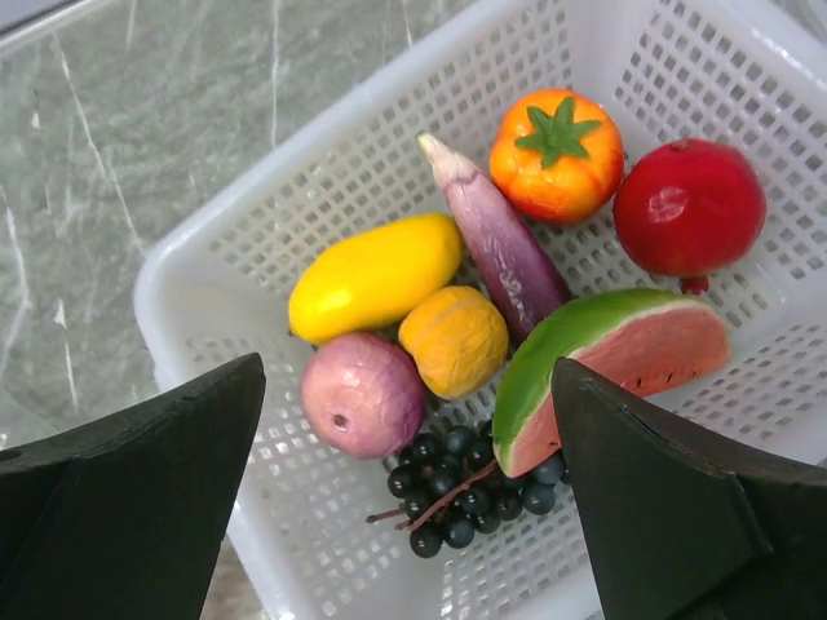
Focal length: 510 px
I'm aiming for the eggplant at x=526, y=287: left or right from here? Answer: right
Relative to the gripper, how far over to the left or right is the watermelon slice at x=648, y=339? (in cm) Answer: right by 11.1 cm
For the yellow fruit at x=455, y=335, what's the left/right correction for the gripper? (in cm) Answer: right by 2.2 cm
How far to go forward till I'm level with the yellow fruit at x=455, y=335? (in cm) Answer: around 8.5 cm
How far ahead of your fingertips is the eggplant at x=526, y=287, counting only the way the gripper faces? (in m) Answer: around 0.111 m
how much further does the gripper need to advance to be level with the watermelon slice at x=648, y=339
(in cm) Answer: around 6.2 cm
